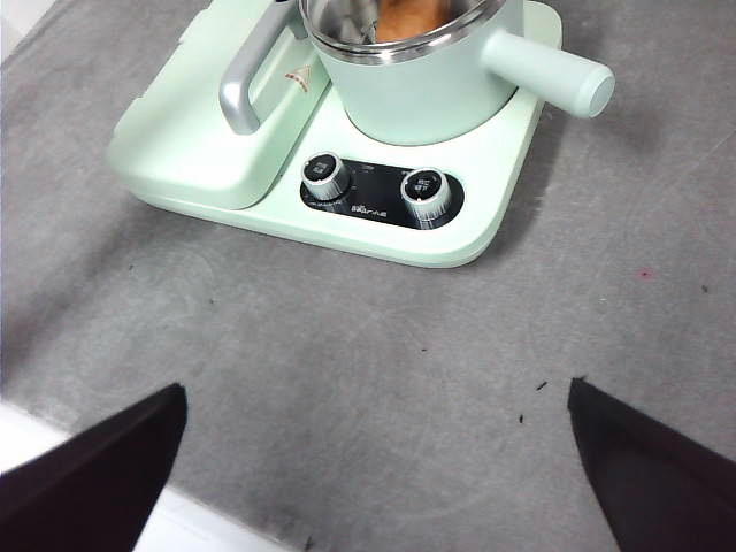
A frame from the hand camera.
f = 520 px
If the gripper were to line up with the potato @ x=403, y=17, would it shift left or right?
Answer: Right
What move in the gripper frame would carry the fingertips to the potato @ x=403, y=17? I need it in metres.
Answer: Right: 0.02 m / up: 0.11 m / forward: 0.30 m
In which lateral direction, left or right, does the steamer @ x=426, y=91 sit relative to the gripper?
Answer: Right
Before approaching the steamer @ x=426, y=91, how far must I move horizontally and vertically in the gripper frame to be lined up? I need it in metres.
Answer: Right: 0.03 m / up: 0.06 m
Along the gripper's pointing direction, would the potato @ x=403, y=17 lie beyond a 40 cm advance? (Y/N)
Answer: N
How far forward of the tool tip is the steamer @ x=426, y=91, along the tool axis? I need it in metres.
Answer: 0.28 m
